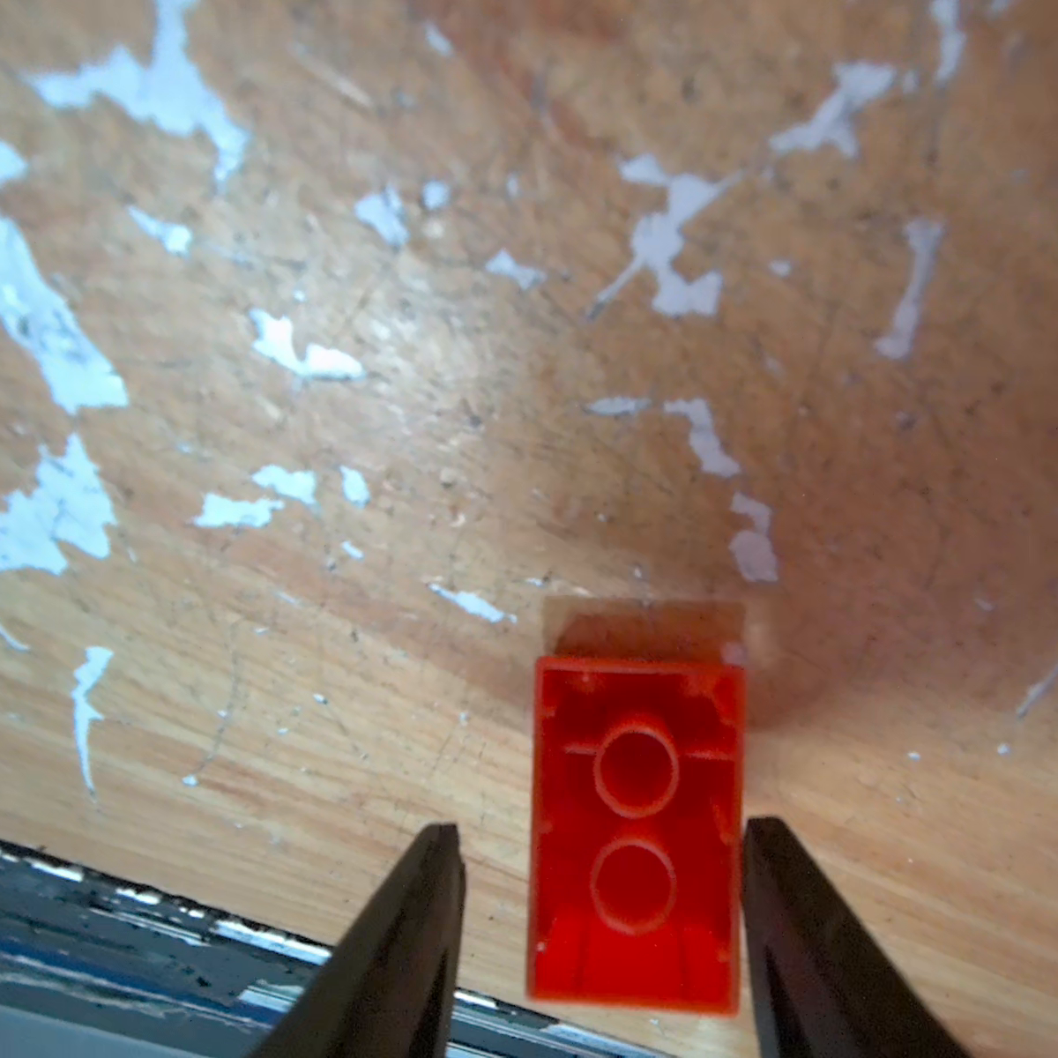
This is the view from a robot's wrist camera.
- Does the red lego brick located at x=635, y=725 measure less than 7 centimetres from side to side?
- Yes.
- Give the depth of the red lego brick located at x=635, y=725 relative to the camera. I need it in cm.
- 8.7 centimetres.
